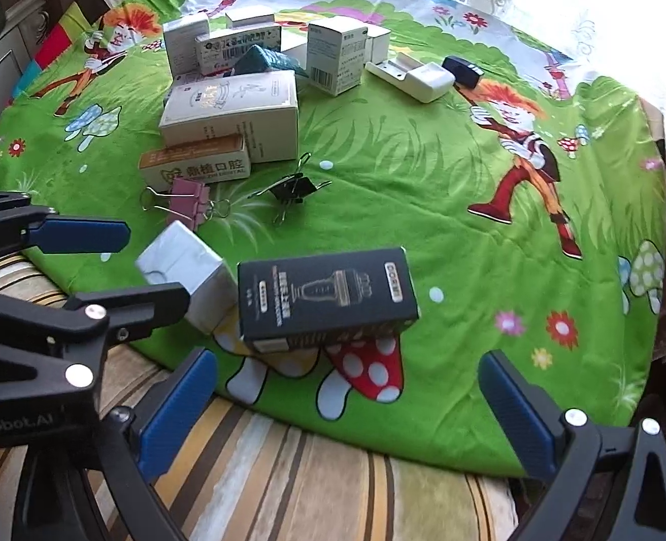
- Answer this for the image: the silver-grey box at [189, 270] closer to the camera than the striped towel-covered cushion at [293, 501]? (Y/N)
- N
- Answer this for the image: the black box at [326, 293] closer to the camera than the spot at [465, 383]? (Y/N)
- Y
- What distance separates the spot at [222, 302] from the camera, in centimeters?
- 15.8 centimeters
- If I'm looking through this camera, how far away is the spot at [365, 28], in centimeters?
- 21.4 centimeters
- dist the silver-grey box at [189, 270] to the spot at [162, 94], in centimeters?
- 25.0 centimeters
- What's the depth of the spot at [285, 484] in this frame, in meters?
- 0.113 meters
